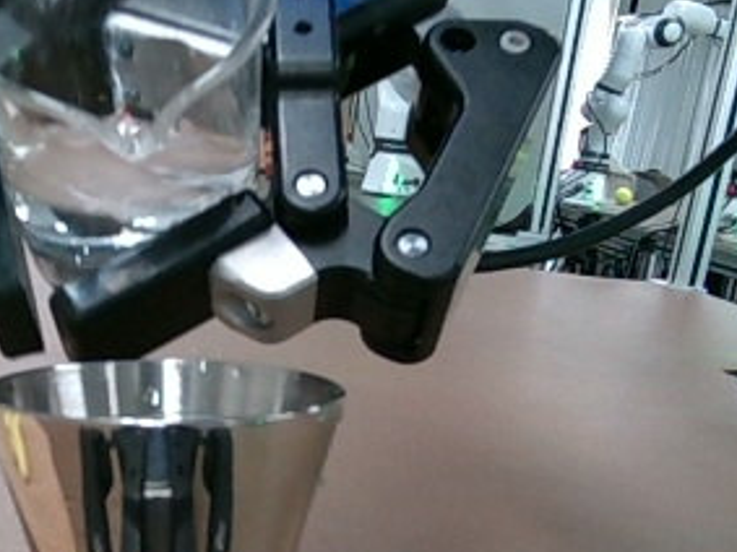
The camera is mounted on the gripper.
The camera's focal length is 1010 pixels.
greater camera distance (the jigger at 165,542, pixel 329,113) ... Pixel 329,113
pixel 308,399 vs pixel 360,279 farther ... Pixel 360,279
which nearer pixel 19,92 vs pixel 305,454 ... Pixel 305,454
